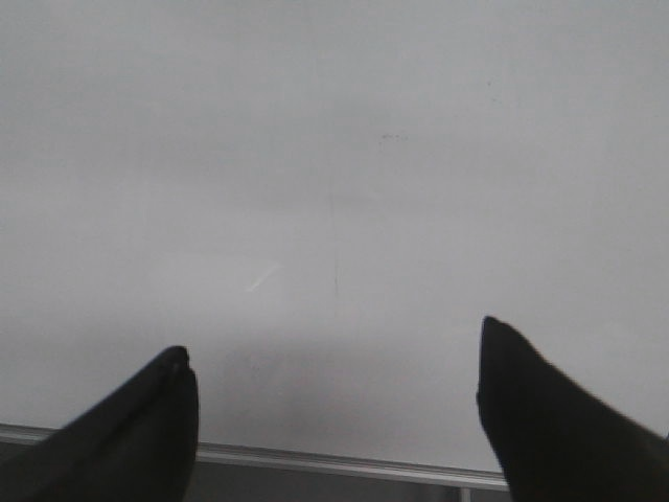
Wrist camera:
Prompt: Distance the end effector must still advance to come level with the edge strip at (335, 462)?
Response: approximately 0.207 metres

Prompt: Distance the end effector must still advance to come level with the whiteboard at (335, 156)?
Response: approximately 0.175 metres

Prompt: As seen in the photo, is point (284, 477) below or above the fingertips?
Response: below

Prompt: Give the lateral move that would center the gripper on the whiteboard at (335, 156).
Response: 0.002 metres left

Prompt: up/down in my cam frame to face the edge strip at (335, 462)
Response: down

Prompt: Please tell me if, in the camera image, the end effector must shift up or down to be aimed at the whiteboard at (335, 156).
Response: up

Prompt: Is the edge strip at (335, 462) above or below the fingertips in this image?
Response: below

